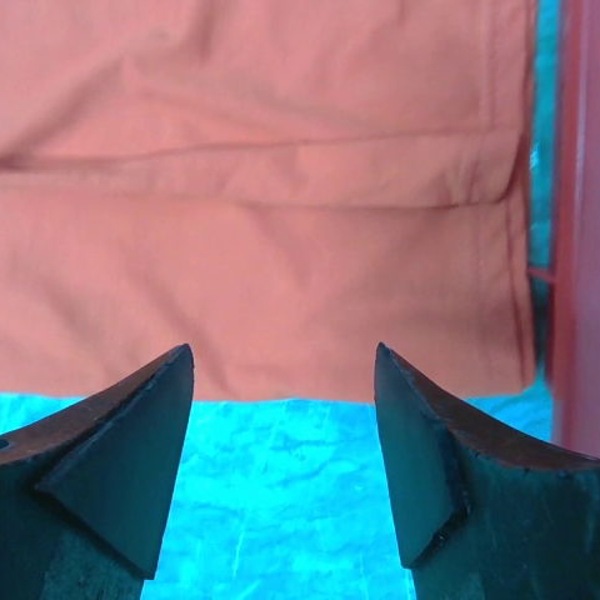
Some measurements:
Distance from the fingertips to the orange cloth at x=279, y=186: 10.8 cm.
